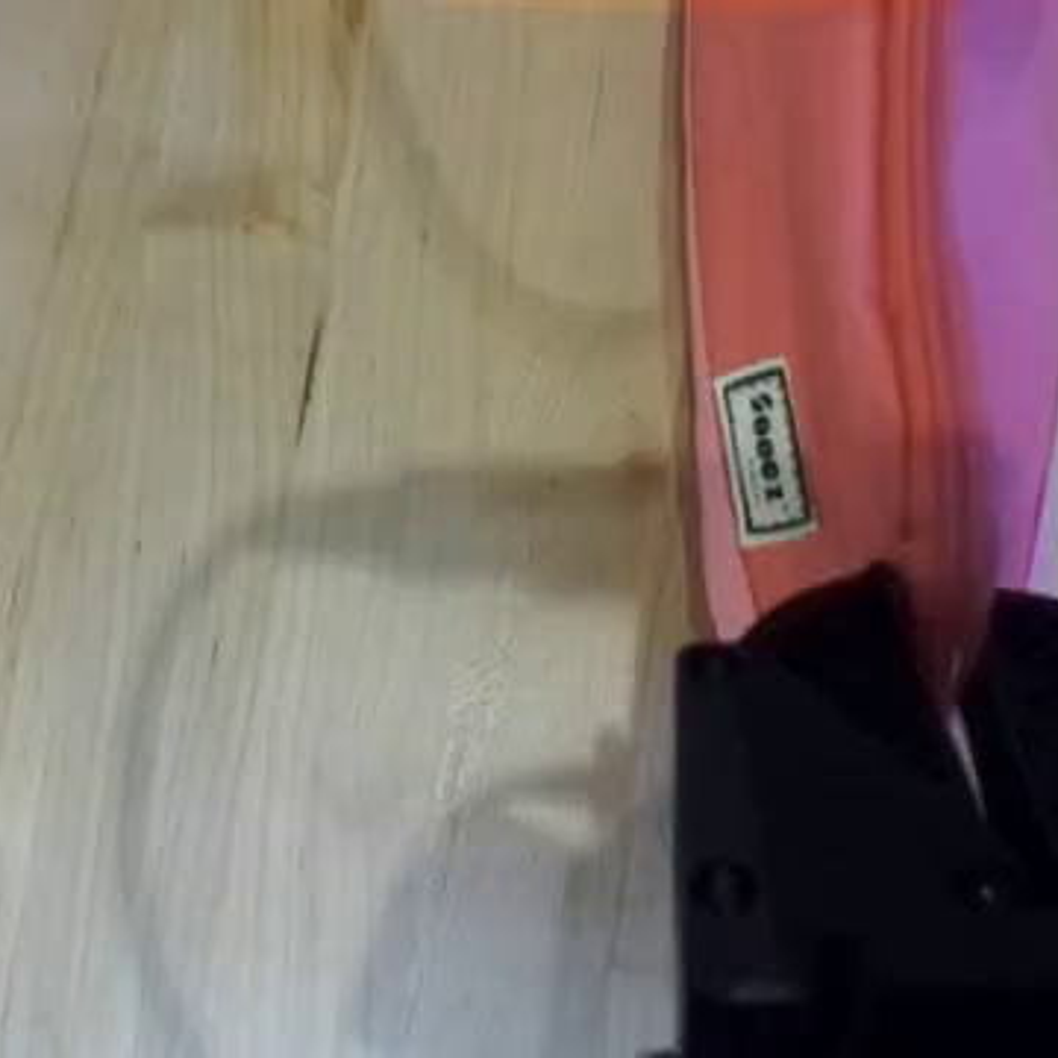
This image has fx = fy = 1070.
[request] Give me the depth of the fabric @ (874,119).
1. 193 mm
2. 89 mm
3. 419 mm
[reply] 1
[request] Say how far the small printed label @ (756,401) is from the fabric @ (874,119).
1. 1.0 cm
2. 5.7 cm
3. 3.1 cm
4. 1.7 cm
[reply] 2
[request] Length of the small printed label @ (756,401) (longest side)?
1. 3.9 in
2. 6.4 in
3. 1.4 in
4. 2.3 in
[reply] 3
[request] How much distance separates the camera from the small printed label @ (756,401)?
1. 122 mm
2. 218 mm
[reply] 2
